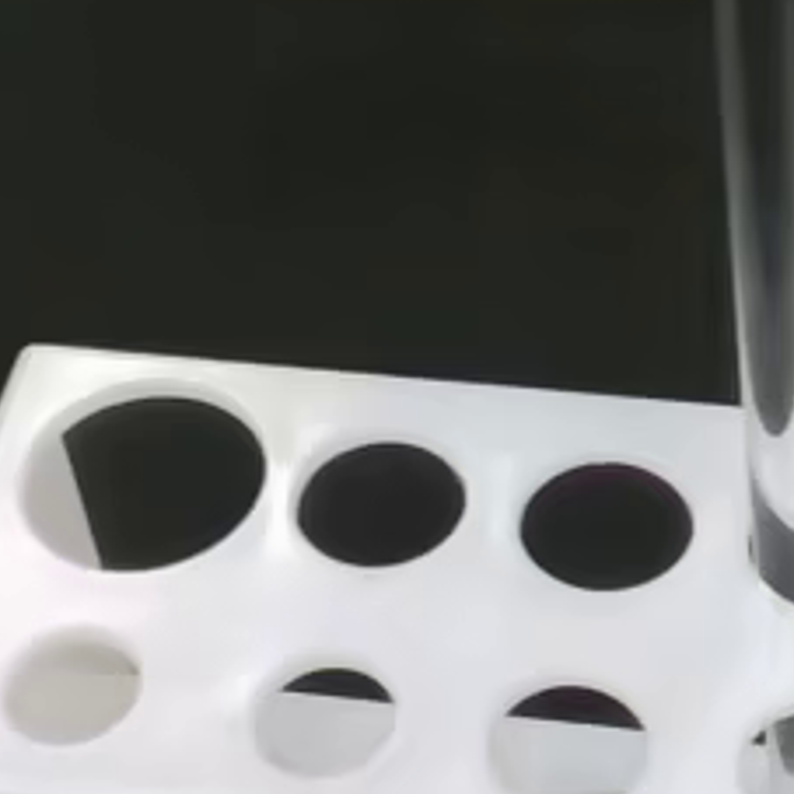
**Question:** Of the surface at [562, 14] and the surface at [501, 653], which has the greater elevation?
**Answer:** the surface at [501, 653]

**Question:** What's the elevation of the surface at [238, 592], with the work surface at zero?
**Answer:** 8.8 cm

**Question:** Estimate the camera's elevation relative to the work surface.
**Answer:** 29.6 cm

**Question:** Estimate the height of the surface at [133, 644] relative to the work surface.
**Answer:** 8.8 cm

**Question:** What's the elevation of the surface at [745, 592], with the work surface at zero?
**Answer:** 8.7 cm

